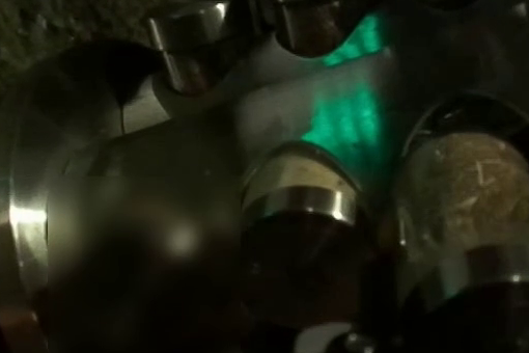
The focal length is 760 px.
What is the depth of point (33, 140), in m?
0.28
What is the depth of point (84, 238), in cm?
26.0
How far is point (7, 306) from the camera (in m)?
0.26
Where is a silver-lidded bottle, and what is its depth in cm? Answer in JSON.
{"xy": [202, 30], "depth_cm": 29.9}
